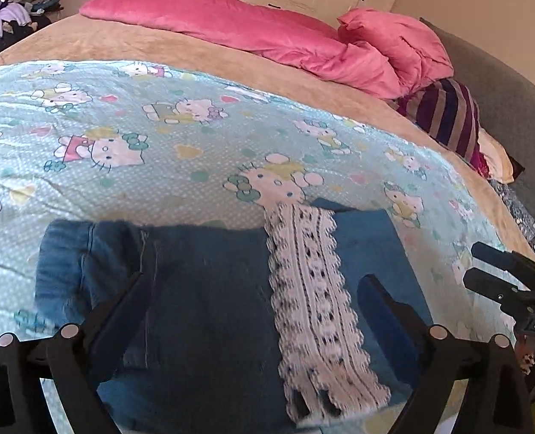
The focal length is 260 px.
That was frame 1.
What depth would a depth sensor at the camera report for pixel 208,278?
The camera is 7.8 inches from pixel 208,278.
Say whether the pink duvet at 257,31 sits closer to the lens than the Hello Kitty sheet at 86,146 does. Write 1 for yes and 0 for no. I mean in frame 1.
0
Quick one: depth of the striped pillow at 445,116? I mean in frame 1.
Somewhere near 31.1 inches.
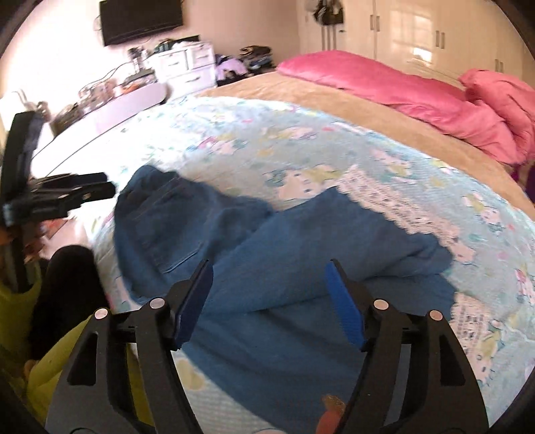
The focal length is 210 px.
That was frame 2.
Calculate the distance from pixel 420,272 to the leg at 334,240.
roughly 4.3 inches
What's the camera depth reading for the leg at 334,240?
About 7.9 inches.
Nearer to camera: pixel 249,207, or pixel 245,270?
That would be pixel 245,270.
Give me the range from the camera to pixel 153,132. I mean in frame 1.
That's 12.3 inches.
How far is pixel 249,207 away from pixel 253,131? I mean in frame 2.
About 10.9 inches, straight-line.
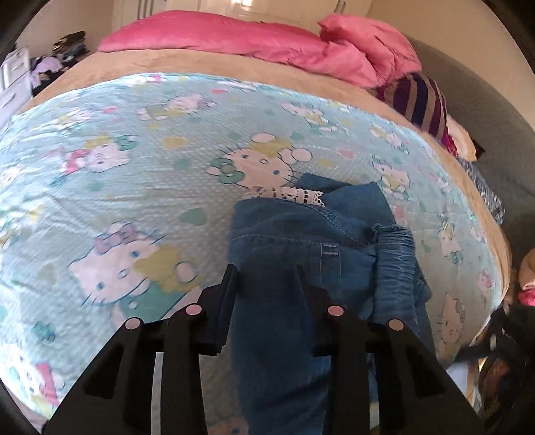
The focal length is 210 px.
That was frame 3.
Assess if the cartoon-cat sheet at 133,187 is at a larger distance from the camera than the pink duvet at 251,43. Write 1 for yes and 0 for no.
0
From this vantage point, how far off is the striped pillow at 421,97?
Estimated at 24.0 inches.
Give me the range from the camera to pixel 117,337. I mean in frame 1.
Looks like 2.8 inches.
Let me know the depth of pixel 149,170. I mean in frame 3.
About 7.8 inches from the camera.
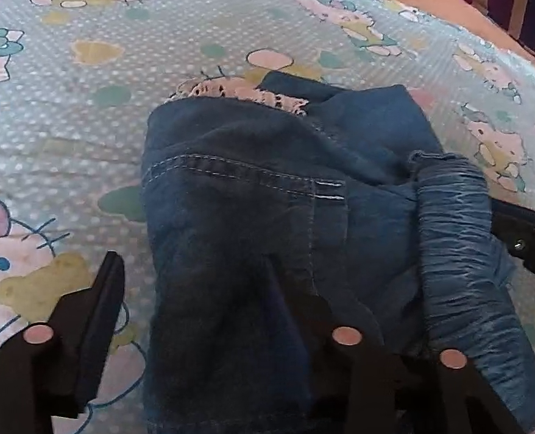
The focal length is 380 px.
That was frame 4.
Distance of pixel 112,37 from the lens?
Depth: 8.5 inches.
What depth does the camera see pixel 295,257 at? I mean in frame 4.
The depth is 4.9 inches.
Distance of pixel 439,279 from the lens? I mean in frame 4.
Its depth is about 4.7 inches.
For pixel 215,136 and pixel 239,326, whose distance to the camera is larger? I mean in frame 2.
That's pixel 215,136.
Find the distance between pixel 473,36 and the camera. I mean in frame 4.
That's 18.6 inches.
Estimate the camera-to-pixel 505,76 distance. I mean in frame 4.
That's 16.7 inches.
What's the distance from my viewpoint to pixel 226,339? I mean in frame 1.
6.7 inches, roughly.
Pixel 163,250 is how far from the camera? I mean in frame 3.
Its depth is about 6.1 inches.
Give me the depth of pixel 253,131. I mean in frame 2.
18.2 inches.
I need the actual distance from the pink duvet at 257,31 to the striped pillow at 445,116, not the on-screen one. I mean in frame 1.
Approximately 30.0 inches.
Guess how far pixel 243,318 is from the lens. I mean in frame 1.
Somewhere near 7.4 inches.
